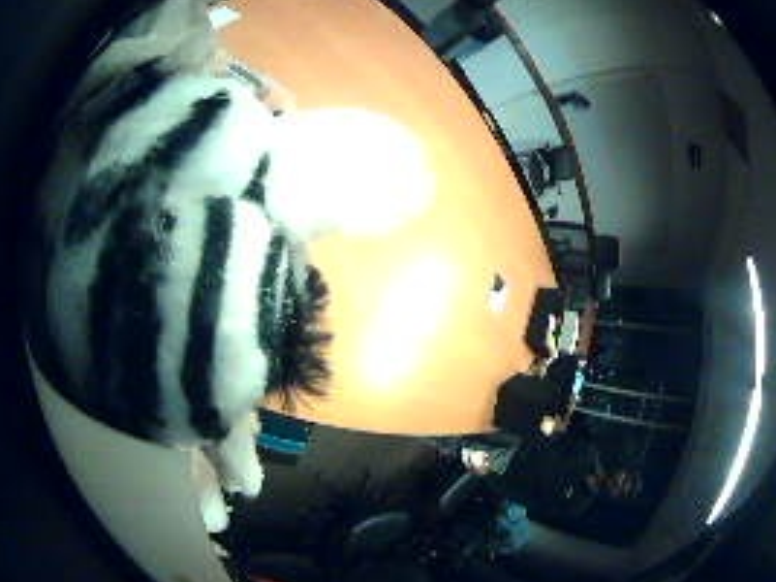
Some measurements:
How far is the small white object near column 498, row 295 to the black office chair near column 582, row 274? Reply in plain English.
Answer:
I'd say 120.1 cm.
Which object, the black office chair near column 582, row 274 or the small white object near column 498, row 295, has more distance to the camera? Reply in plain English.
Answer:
The black office chair is the farther one.
